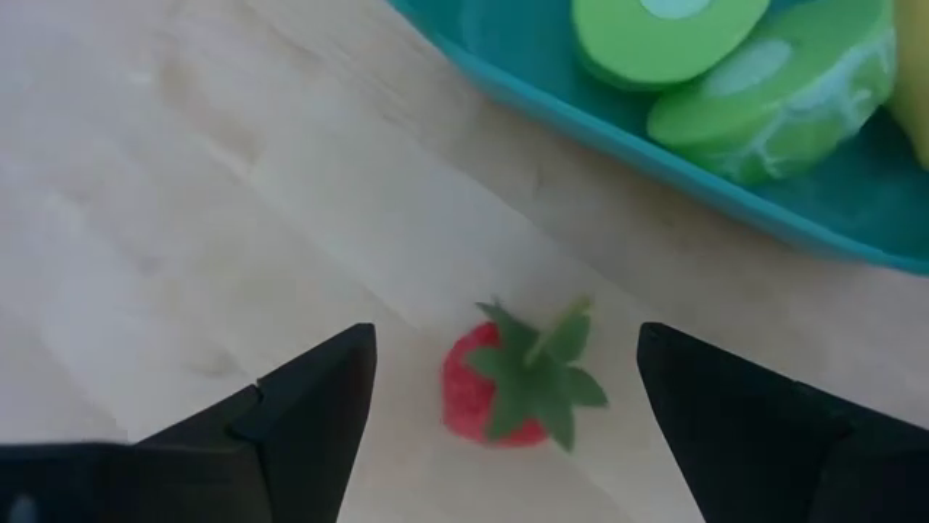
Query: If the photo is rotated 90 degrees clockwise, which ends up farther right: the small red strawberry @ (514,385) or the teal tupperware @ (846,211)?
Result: The teal tupperware.
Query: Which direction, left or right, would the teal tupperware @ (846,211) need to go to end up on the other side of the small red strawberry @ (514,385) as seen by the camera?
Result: Left.
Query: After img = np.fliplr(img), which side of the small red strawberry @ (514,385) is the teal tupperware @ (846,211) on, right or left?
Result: Left.
